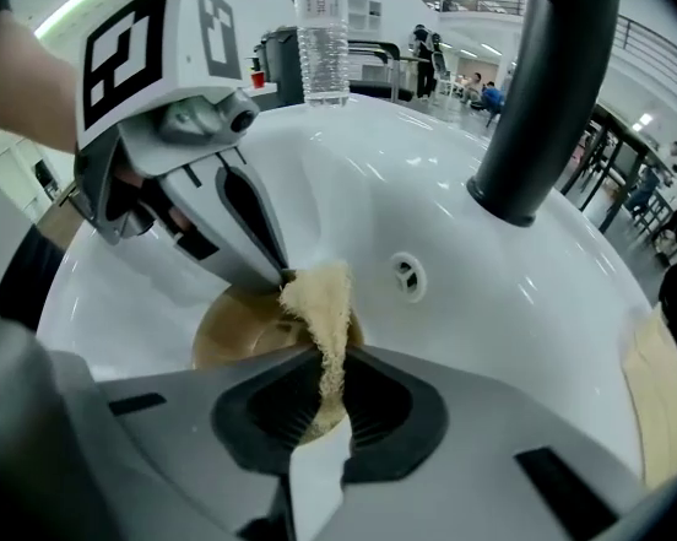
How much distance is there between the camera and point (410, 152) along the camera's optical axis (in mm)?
117

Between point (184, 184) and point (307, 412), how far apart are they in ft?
0.404

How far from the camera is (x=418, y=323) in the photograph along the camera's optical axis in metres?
0.093

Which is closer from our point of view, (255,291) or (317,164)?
(255,291)

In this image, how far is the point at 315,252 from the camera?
18.7cm

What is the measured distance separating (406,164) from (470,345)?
114 mm

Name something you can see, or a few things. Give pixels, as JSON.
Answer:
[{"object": "brown bowl", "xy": [234, 326]}]

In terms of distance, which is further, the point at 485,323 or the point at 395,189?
the point at 395,189

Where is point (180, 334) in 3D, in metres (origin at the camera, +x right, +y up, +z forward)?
(-0.151, -0.065, 0.143)

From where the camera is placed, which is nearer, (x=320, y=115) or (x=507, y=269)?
(x=507, y=269)

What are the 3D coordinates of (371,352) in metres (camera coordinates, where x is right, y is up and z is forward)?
(0.017, -0.044, 0.096)

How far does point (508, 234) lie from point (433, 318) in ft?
0.177

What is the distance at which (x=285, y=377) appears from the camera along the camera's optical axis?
7.1 centimetres

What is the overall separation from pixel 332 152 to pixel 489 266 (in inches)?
5.92

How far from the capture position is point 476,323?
0.222ft

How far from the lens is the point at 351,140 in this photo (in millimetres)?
143

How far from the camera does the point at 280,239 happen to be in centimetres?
13.5

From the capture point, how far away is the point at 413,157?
113 mm
